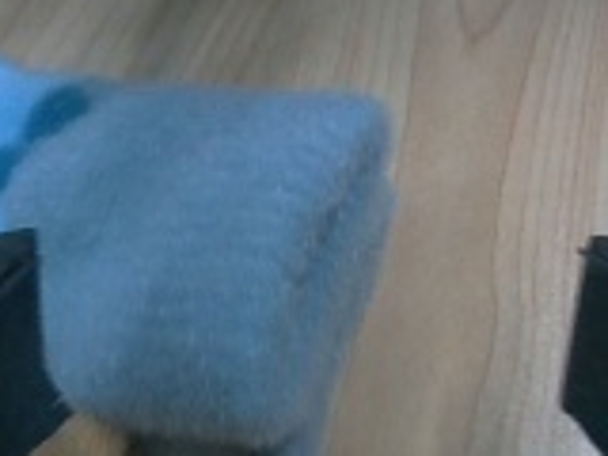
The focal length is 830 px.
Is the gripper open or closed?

The gripper is open, with its two dark fingers far apart.

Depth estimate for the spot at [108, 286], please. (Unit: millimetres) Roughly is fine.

117 mm

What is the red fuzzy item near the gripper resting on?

It's blue, on a wooden surface.

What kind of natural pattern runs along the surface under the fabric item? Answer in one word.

Grain

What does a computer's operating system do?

It manages the computer's hardware and lets other programs run on it.

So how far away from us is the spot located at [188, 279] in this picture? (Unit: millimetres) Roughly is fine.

113 mm

